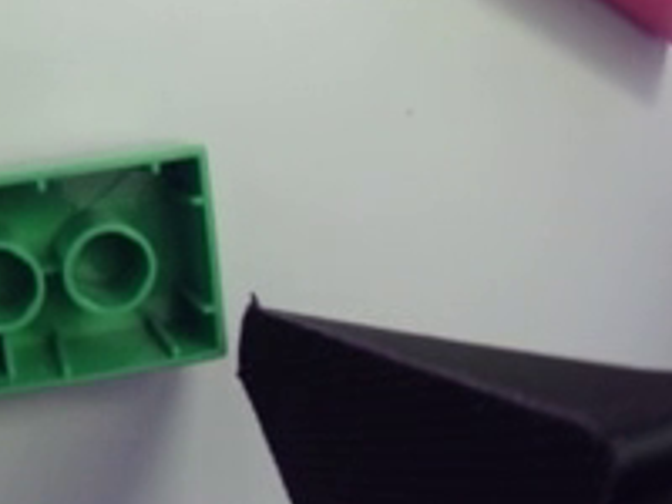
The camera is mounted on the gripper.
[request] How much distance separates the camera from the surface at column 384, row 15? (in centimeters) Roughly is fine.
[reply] 14 cm.
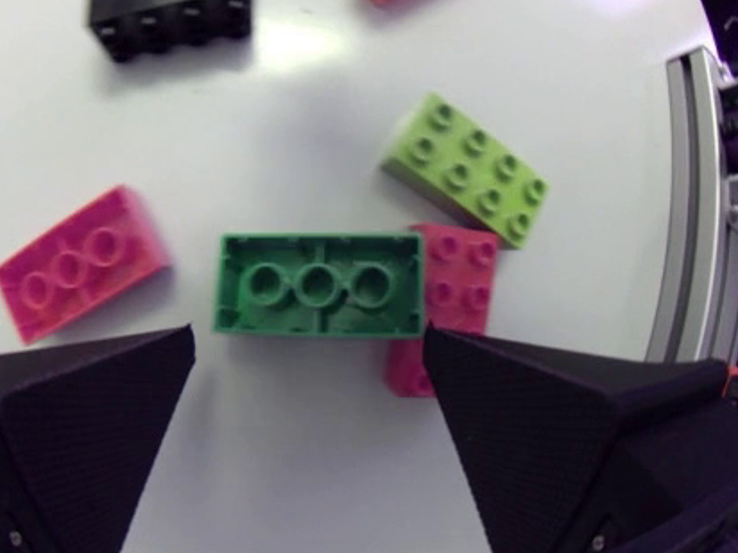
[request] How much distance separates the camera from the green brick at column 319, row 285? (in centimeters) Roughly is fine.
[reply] 12 cm.
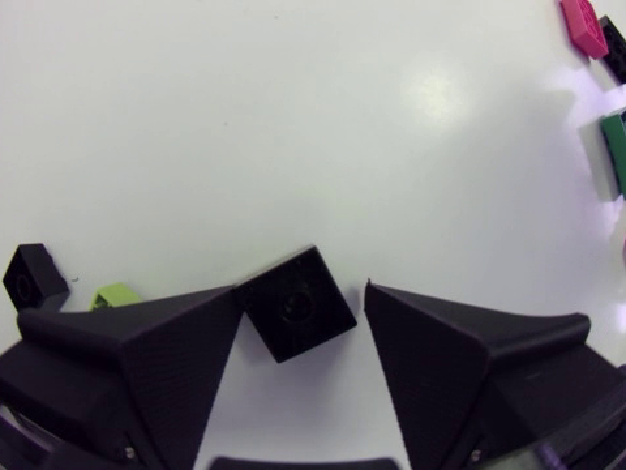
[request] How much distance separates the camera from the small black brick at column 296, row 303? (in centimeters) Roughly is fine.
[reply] 11 cm.
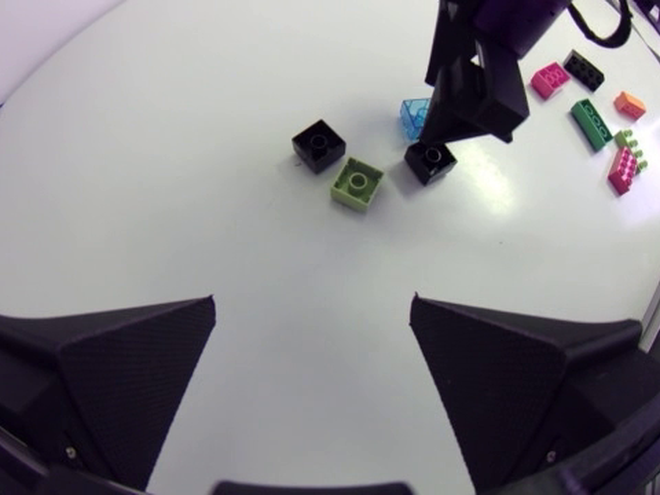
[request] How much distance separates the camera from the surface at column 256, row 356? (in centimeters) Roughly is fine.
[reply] 22 cm.
